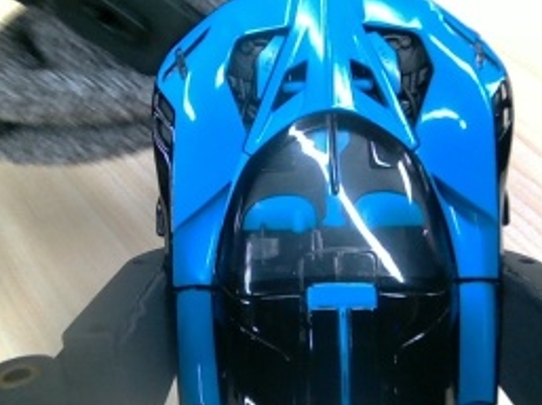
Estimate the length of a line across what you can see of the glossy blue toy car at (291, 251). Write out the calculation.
Real size ≈ 5.5 cm
Endpoints: (167, 251), (500, 251)
Size in pixels = 500 − 167 = 333 px
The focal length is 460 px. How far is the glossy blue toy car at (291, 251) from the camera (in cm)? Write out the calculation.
Depth = focal length × real size / size in pixels = 460 × 5.5 / 333 = 7.6 cm
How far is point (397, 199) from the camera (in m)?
0.07
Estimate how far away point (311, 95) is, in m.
0.07
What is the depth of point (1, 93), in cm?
13.0
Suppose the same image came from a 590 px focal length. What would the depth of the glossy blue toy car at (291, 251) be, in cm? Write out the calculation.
Depth = focal length × real size / size in pixels = 590 × 5.5 / 333 = 9.7 cm
